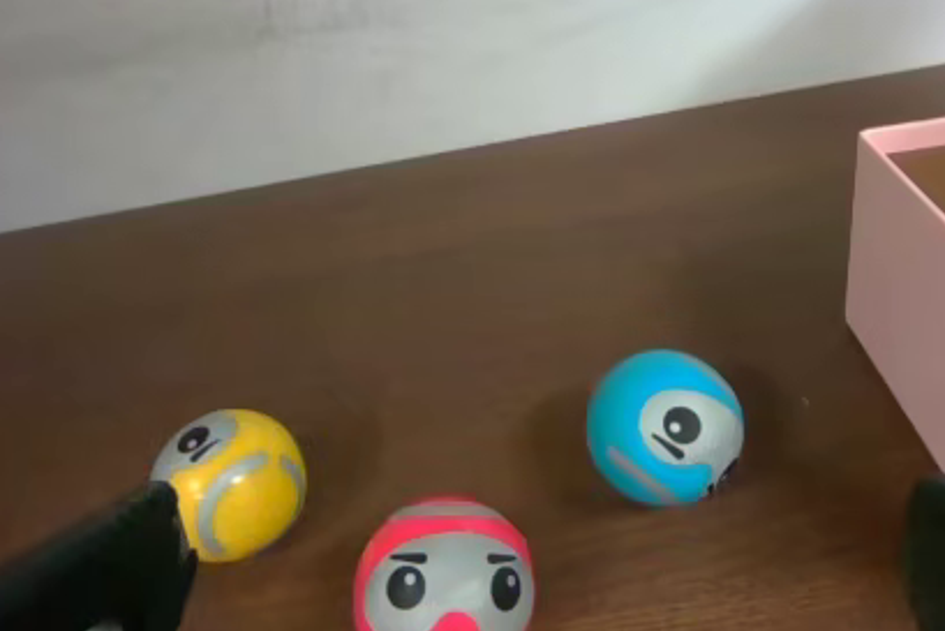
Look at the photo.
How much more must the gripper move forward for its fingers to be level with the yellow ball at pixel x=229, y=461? Roughly 14.4 cm.
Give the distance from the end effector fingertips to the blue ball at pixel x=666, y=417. Roughly 17.5 cm.
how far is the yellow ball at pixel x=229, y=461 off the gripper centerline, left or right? Left: 11.9 cm.
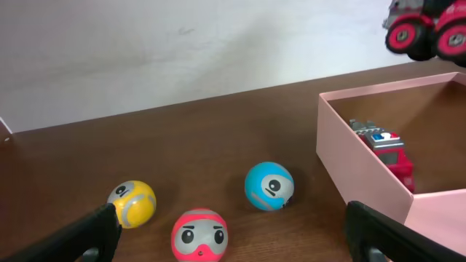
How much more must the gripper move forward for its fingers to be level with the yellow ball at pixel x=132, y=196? Roughly 14.4 cm.
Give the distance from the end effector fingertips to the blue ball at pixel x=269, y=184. Roughly 17.5 cm.
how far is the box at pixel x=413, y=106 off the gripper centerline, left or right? Right: 25.5 cm.
